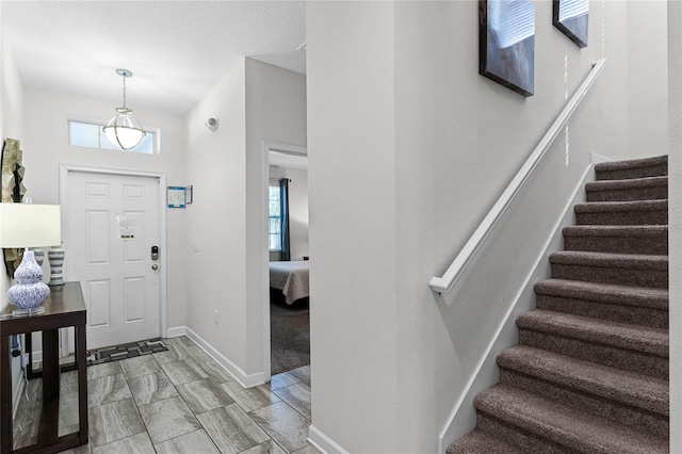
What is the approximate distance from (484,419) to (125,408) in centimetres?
239

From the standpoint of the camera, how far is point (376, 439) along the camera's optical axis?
160 centimetres

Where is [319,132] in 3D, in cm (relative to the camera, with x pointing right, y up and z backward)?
(-12, 52, -193)

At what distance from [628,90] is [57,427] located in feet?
18.1

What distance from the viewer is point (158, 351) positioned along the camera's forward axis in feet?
12.1

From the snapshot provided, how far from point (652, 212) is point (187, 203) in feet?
14.1

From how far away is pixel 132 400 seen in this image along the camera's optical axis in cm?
261

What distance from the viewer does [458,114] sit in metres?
1.73

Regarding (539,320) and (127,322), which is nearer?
(539,320)

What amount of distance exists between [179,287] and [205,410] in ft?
7.04

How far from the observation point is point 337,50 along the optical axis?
1.81 meters

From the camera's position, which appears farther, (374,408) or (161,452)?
(161,452)

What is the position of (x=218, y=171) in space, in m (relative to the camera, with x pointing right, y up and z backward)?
(-1.17, 0.54, -3.36)

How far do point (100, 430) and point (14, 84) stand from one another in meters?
2.75

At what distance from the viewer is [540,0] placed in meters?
2.30

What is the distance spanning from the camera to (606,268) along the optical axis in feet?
6.68

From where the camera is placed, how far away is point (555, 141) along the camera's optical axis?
2377 millimetres

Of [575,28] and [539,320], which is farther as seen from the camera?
[575,28]

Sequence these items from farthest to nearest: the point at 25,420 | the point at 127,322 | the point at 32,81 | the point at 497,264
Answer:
the point at 127,322, the point at 32,81, the point at 25,420, the point at 497,264

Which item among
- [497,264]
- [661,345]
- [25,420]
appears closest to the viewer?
[661,345]

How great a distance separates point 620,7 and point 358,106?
11.6 feet

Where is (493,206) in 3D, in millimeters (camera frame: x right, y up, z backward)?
(808, 110, -1848)

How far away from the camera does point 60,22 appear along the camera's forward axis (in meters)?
2.39
